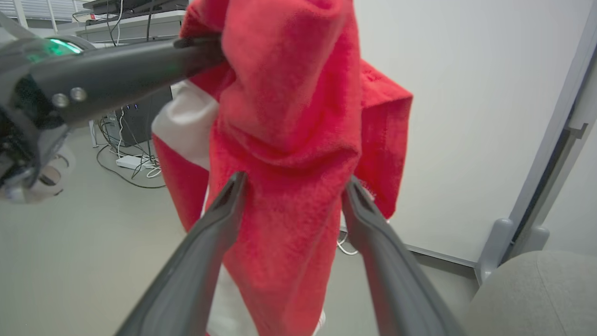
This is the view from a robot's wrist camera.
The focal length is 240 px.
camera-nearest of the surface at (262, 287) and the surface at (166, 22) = the surface at (262, 287)
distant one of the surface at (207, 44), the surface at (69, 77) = the surface at (207, 44)
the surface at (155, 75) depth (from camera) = 81 mm
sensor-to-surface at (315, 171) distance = 88 mm
